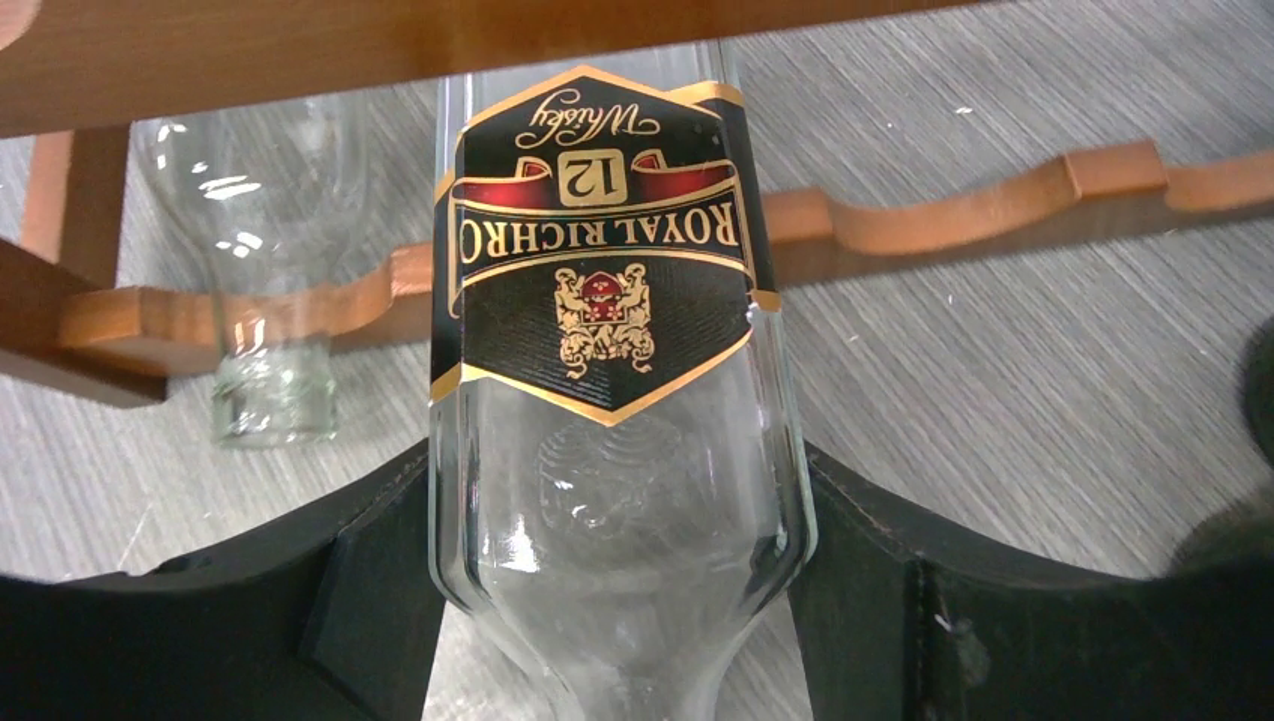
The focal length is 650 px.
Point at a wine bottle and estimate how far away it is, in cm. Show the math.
Pixel: (621, 511)
Endpoints: (431, 418), (786, 369)
Apparent size = √((786 - 431)² + (418 - 369)²) = 358 px
Actual size ≈ 6.2 cm
Distance = focal length · actual size / apparent size = 650 · 6.2 / 358 = 11.3 cm
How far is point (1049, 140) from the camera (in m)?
0.231
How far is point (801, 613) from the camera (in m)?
0.125
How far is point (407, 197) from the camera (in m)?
0.230
